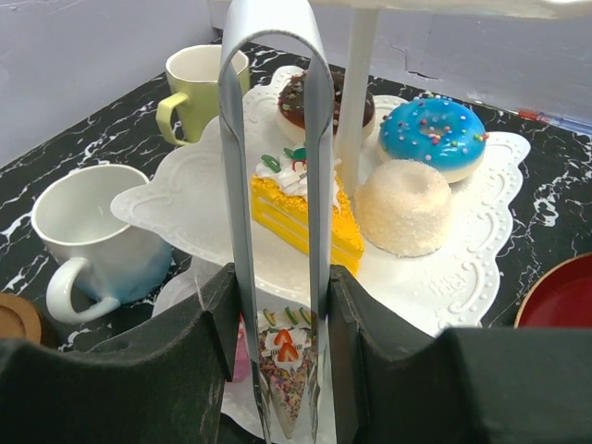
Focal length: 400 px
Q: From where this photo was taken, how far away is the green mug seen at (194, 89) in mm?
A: 385
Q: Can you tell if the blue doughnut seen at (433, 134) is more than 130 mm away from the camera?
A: Yes.
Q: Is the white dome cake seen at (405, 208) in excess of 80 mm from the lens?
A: Yes.
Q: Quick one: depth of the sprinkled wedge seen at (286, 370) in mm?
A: 146
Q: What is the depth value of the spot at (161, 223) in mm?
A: 211
